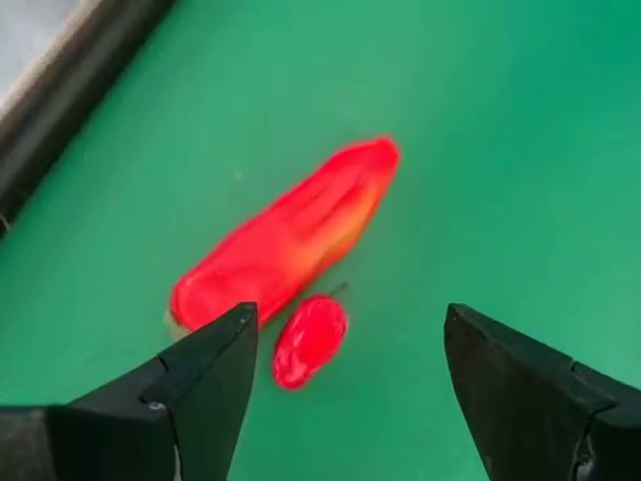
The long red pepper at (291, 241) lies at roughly 15 cm from the camera.
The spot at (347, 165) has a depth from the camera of 16 cm.
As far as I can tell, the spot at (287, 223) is 15 cm from the camera.
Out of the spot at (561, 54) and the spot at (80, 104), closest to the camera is the spot at (80, 104).
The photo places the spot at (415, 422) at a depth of 17 cm.
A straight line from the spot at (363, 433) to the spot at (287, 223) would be 9 cm long.
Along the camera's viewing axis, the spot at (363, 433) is 17 cm out.
